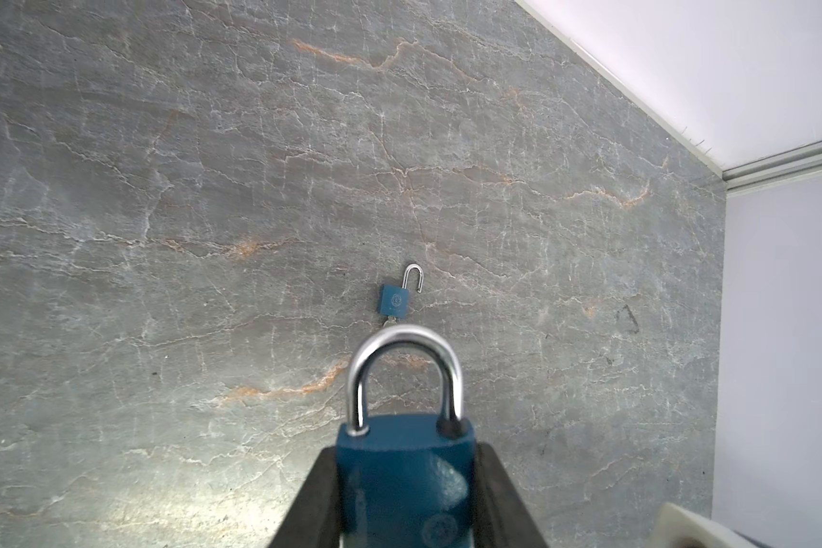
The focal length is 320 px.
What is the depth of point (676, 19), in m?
0.397
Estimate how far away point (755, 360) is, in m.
0.485
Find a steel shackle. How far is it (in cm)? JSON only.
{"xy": [398, 336], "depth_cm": 8.3}
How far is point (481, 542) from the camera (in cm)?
7.9
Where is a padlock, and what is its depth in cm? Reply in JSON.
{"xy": [404, 458], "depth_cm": 7.9}
